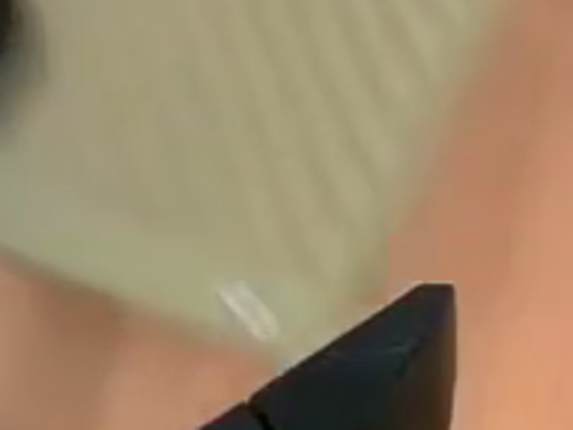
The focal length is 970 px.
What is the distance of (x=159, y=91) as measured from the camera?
0.284 metres

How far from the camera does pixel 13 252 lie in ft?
0.907

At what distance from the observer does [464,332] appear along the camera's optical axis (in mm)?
377

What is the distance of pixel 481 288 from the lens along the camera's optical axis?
1.250 ft

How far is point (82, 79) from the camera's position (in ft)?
0.957

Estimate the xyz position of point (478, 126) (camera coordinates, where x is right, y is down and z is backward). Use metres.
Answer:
(0.082, -0.037, -0.406)

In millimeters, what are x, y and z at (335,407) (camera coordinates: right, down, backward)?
(4, 15, -76)

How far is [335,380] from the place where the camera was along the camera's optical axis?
8.2cm

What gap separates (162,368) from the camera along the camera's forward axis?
1.319 ft

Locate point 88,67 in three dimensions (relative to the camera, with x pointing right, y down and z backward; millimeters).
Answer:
(-53, -42, -293)

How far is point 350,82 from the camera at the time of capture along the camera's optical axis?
10.65 inches

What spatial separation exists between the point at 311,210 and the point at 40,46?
0.317ft

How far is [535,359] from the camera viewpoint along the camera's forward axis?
0.366m
